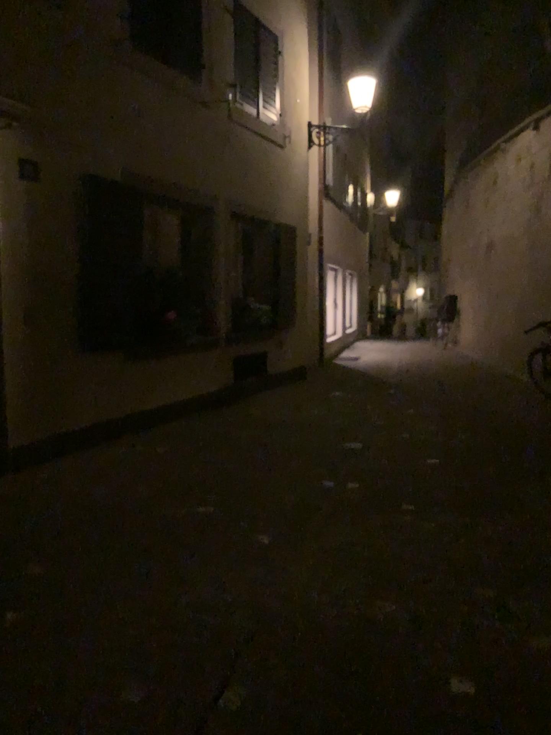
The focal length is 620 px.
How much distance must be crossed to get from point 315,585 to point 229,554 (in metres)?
0.58

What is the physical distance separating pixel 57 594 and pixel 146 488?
1.48m

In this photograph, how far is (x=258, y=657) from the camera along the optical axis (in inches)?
101

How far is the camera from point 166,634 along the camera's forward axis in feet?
8.91

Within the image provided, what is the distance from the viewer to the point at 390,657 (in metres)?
2.54

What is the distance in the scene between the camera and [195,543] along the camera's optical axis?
3641mm

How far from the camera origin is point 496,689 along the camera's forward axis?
2311 mm

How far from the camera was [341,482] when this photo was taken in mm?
4844

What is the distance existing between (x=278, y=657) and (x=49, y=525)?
183 centimetres

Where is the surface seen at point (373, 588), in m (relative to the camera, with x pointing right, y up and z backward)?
(0.50, -1.16, -3.12)

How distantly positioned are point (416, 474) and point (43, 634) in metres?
3.15

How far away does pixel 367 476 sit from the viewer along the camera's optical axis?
4.97 metres

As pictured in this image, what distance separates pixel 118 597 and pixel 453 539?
6.37 feet

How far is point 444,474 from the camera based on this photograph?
493cm

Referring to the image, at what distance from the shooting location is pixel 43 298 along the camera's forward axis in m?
4.95

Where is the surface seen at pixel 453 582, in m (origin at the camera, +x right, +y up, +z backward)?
(0.91, -1.14, -3.15)

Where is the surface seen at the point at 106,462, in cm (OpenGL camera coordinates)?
(-134, -82, -493)
